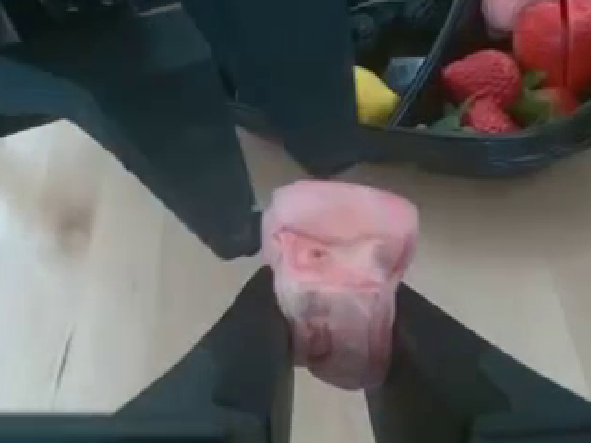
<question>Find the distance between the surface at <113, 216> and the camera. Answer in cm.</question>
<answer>35.2 centimetres</answer>
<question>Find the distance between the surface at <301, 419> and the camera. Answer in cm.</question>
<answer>24.8 centimetres</answer>
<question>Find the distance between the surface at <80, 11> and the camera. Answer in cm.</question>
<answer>14.5 centimetres</answer>
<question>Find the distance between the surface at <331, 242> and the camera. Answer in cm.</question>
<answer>8.9 centimetres</answer>
